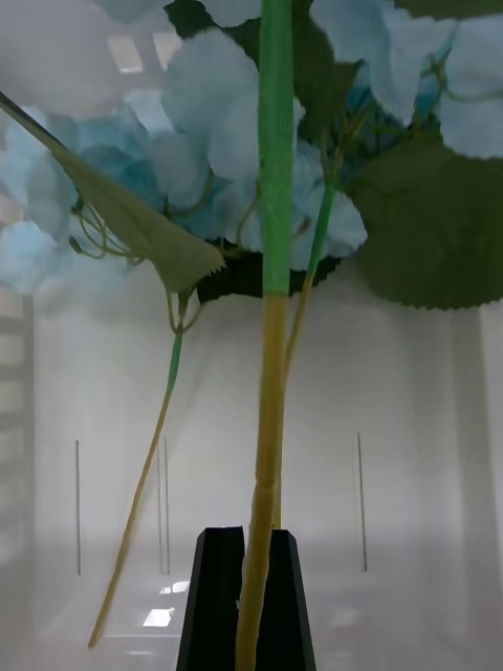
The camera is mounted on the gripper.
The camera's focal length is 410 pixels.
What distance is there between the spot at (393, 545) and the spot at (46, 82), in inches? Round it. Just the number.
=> 13
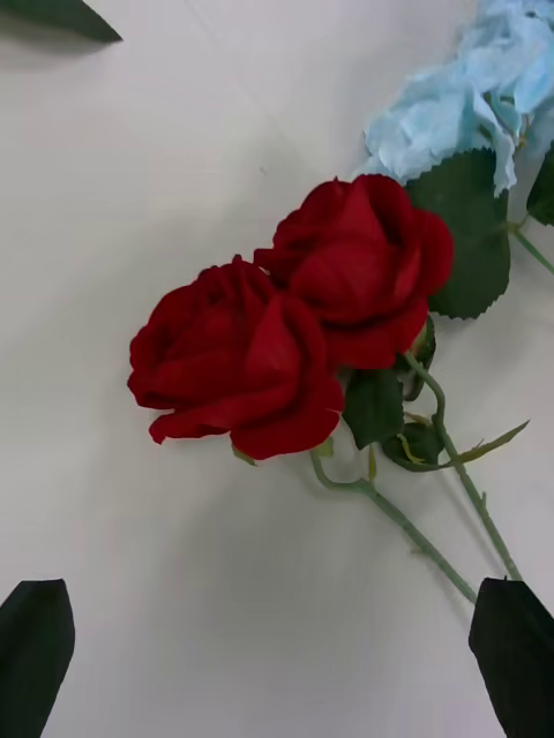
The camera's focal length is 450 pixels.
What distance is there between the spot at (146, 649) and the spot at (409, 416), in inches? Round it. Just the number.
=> 7
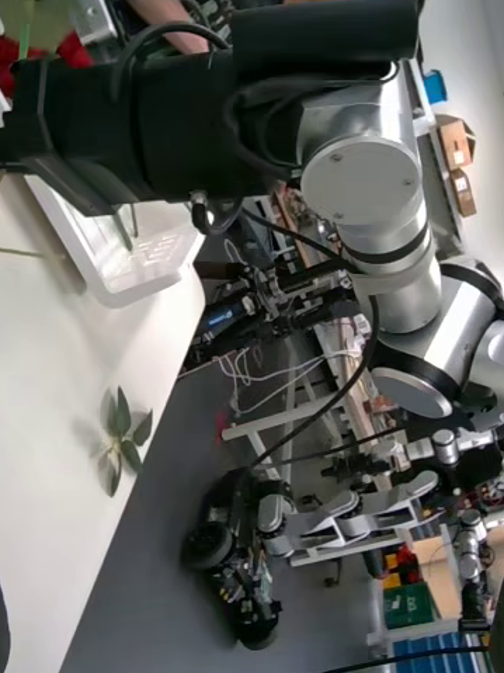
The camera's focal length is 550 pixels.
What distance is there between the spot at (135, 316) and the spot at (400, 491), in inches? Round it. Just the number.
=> 70
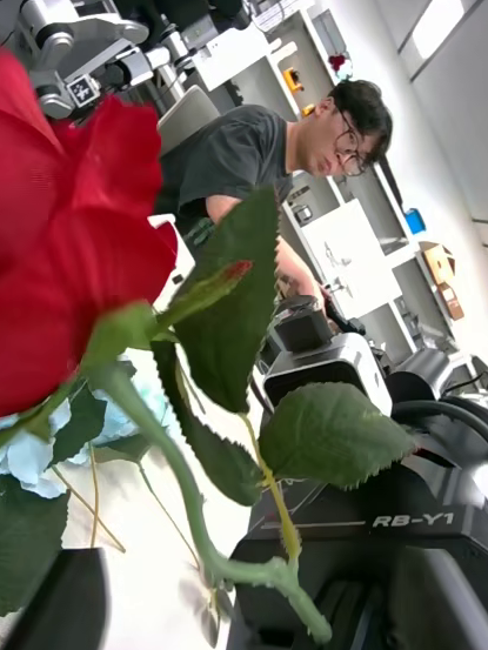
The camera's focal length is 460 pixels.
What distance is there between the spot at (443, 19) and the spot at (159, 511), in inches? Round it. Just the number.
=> 184
